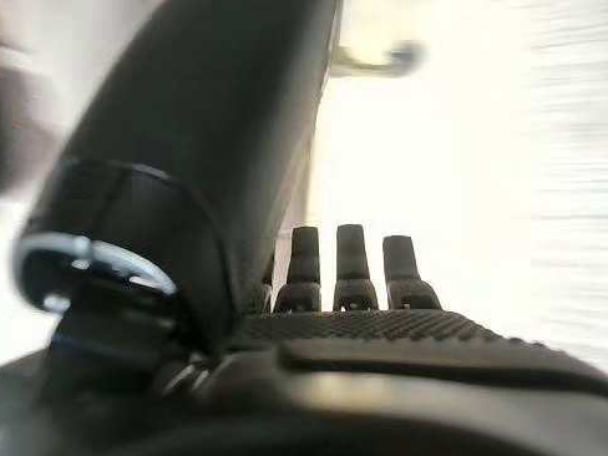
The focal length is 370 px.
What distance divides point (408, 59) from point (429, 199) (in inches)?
9.32

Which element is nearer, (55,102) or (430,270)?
(55,102)

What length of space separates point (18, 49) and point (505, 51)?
0.61m

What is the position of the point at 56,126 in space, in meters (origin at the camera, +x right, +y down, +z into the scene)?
(-0.218, -0.090, 0.327)

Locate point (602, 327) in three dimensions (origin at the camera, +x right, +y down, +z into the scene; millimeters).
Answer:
(481, 159, 612)

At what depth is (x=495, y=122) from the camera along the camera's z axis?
588 millimetres

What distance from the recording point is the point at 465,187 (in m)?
0.63

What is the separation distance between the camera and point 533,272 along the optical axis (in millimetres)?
624

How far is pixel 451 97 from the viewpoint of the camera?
60.2 centimetres

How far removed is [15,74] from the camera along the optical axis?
0.997 feet

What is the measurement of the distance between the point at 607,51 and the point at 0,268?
2.555 ft

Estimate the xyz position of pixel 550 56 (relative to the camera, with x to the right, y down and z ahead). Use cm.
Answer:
(35.8, -25.0, 54.2)

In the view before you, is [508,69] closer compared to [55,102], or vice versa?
[55,102]

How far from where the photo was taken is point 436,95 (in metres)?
0.61

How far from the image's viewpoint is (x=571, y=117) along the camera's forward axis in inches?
21.74

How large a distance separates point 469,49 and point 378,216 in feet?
1.00

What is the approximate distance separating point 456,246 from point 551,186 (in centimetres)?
16.8

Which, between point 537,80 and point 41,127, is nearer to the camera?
point 41,127

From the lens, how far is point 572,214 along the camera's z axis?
0.58 meters

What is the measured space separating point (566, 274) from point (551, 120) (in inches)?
9.72

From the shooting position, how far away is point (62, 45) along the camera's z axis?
0.31 m
